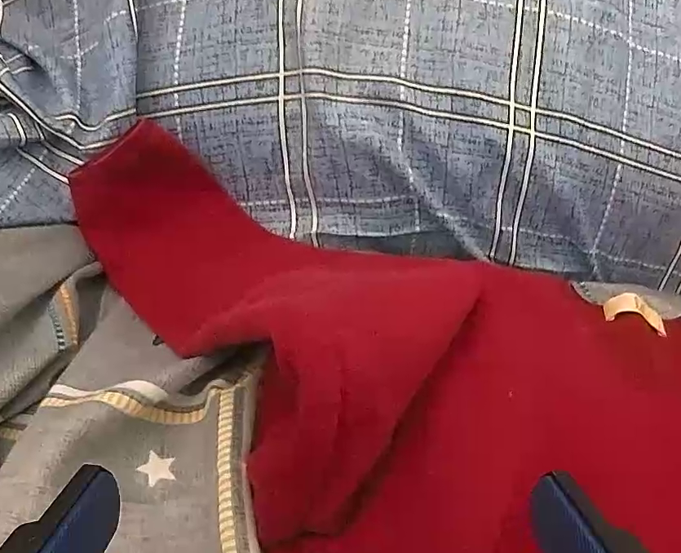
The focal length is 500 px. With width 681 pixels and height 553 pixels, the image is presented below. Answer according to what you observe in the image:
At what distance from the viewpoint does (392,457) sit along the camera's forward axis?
0.183 meters

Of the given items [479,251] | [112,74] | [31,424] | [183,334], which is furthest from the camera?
[479,251]

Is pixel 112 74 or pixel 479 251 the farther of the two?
pixel 479 251

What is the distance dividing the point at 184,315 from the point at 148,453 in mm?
83

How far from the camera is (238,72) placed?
308 mm

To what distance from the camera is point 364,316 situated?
19.8cm

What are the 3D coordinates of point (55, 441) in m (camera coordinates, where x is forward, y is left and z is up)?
(0.166, 0.112, -0.062)

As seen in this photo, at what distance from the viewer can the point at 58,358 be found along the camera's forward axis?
0.737ft

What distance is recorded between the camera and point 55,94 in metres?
0.293

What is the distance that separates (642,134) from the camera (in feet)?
0.955

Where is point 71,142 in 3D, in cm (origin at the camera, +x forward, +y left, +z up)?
(29.1, 17.5, 9.4)

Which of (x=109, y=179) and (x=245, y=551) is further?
(x=109, y=179)

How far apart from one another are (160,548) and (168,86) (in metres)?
0.283

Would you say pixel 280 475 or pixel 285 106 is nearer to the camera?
pixel 280 475

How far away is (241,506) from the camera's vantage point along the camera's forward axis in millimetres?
164

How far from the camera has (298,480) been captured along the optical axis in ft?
0.531

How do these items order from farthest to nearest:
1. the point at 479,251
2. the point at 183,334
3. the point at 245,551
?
the point at 479,251
the point at 183,334
the point at 245,551

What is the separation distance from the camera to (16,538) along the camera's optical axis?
0.223 feet

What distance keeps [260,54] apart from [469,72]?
0.133 metres

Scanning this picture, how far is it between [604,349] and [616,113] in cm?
15.9

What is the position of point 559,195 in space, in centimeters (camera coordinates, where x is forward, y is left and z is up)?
(31.1, -14.5, 5.7)

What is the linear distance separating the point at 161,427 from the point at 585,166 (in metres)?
0.296

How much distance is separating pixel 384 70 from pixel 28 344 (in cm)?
26.0
